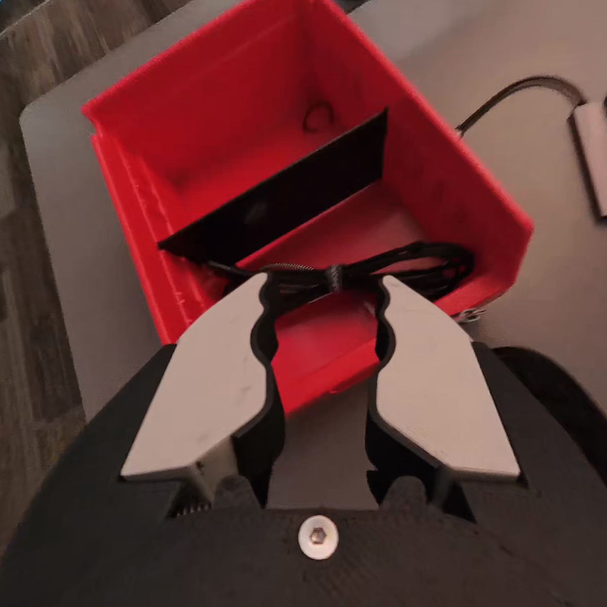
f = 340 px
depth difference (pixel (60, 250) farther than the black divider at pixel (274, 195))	13.9 cm
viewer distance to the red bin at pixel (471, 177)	19.2 cm
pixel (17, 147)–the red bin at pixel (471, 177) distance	226.0 cm
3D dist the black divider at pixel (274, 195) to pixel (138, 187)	11.6 cm
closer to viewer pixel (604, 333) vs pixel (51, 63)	pixel (604, 333)
